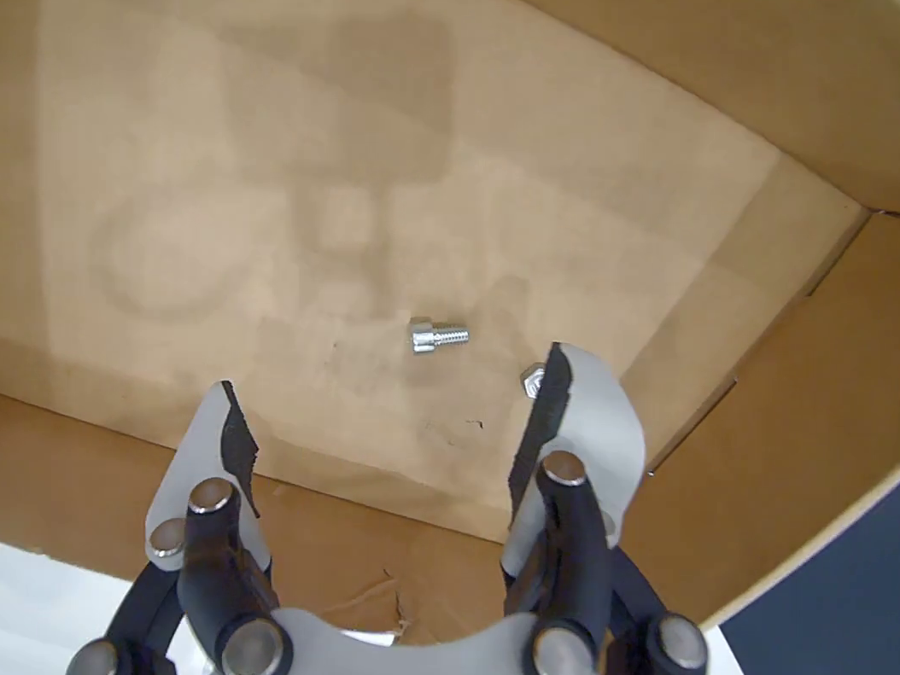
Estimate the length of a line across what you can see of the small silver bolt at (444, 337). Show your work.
Physical size ~ 2.2 cm
Opposite edges: (410, 337), (469, 337)
Size in pixels = 469 - 410 = 59 px
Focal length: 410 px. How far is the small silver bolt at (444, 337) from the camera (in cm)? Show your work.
Depth = focal length * physical size / size in pixels = 410 * 2.2 / 59 = 15.3 cm
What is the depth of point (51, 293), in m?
0.16
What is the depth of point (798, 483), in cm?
12.2
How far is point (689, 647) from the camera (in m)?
0.07
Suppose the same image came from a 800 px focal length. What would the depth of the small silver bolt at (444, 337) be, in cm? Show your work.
Depth = focal length * physical size / size in pixels = 800 * 2.2 / 59 = 29.8 cm
